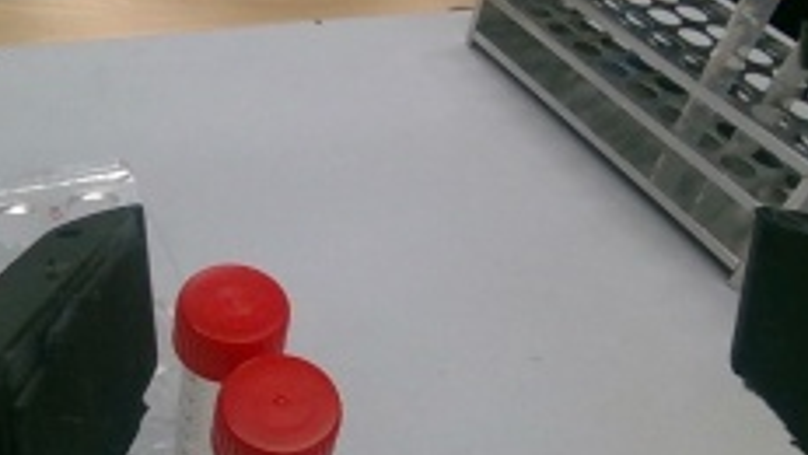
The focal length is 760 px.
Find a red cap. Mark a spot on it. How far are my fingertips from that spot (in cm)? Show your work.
Where the fingertips would meet: at (434, 251), depth ≈ 11.2 cm
Red cap: at (278, 418), depth ≈ 12.2 cm
Ahead = object depth − fingertip depth = 12.2 − 11.2 = 1.0 cm
Right of the fingertips ≈ -2.4 cm
Down from the fingertips ≈ 2.7 cm
Total distance = √(ahead² + right² + down²) = √(1.0² + (-2.4)² + 2.7²) = 3.7 cm
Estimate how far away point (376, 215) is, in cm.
36.4
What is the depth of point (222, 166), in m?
0.37
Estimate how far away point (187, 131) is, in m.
0.39
